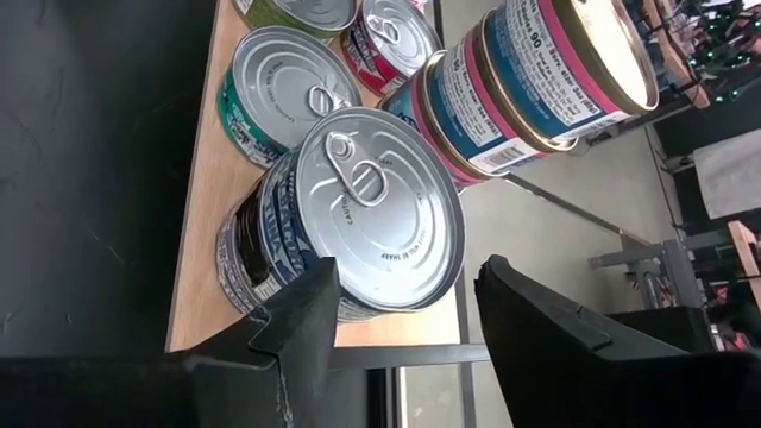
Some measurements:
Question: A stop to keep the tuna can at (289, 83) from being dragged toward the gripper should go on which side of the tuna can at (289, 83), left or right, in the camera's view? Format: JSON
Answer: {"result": "right"}

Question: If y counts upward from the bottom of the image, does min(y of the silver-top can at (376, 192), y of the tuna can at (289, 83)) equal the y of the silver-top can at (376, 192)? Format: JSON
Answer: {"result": "yes"}

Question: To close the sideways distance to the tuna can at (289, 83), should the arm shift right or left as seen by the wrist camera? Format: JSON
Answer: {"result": "left"}

